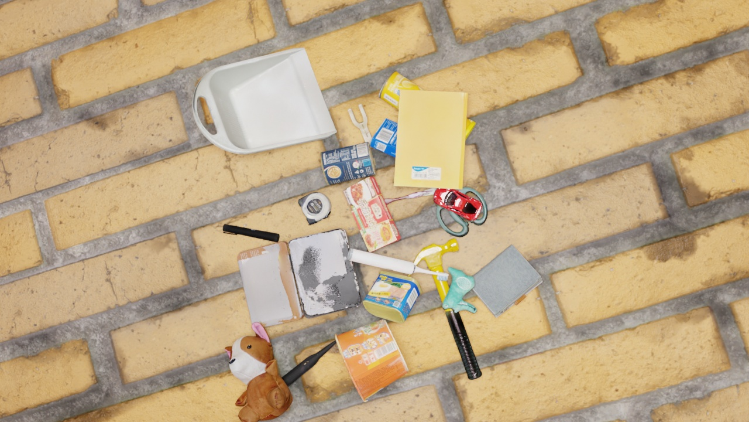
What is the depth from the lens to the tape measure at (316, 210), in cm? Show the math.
Edge pixels: (302, 213), (329, 200)
Physical span across the view ≈ 6.7 cm
Span in the image = √((329 - 302)² + (213 - 200)²) = 30 px
Focal length ≈ 540 px
Distance = focal length · physical span / span in the image = 540 · 6.7 / 30 = 120.6 cm
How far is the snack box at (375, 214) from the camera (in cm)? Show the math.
Edge pixels: (357, 182), (385, 246)
Physical span across the view ≈ 15.3 cm
Span in the image = √((385 - 357)² + (246 - 182)²) = 70 px
Distance = focal length · physical span / span in the image = 540 · 15.3 / 70 = 118.0 cm
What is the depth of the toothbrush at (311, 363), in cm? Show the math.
Edge pixels: (284, 382), (335, 340)
Physical span across the view ≈ 14.7 cm
Span in the image = √((335 - 284)² + (382 - 340)²) = 66 px
Distance = focal length · physical span / span in the image = 540 · 14.7 / 66 = 120.3 cm
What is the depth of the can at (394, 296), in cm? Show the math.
Edge pixels: (403, 274), (379, 317)
Physical span across the view ≈ 10.4 cm
Span in the image = √((403 - 379)² + (317 - 274)²) = 49 px
Distance = focal length · physical span / span in the image = 540 · 10.4 / 49 = 114.6 cm
